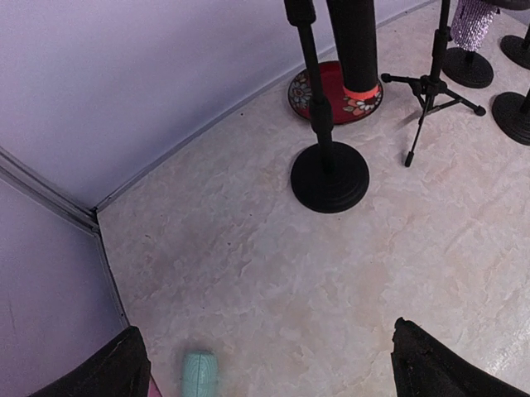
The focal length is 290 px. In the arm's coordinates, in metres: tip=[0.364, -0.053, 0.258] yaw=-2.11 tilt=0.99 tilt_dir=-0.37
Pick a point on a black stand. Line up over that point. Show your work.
Black stand: at (429, 86)
Where the gripper would land: (324, 345)
Error right in the picture ~ 0.193 m
Error up in the picture ~ 0.301 m
Picture right, in the arm's axes = (cos(yaw), sin(yaw)) = (cos(-2.11), sin(-2.11)) = (-0.513, -0.858)
Picture up, in the arm's axes = (-sin(yaw), cos(yaw)) = (0.858, -0.513)
Move = error right * picture right + error up * picture up = 0.193 * (-0.513, -0.858) + 0.301 * (0.858, -0.513) = (0.159, -0.320) m
New position = tip + move = (0.364, -0.053) + (0.159, -0.320) = (0.523, -0.373) m
Length of the move = sqrt(0.159**2 + (-0.320)**2) = 0.357 m
Already lined up (within 0.02 m)? 0.357 >= 0.02, so no
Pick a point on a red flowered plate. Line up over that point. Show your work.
Red flowered plate: at (349, 111)
Where the gripper would land: (324, 345)
Error right in the picture ~ 0.077 m
Error up in the picture ~ 0.334 m
Picture right, in the arm's axes = (cos(yaw), sin(yaw)) = (cos(-2.11), sin(-2.11)) = (-0.513, -0.858)
Picture up, in the arm's axes = (-sin(yaw), cos(yaw)) = (0.858, -0.513)
Move = error right * picture right + error up * picture up = 0.077 * (-0.513, -0.858) + 0.334 * (0.858, -0.513) = (0.247, -0.237) m
New position = tip + move = (0.364, -0.053) + (0.247, -0.237) = (0.611, -0.290) m
Length of the move = sqrt(0.247**2 + (-0.237)**2) = 0.342 m
Already lined up (within 0.02 m)? 0.342 >= 0.02, so no
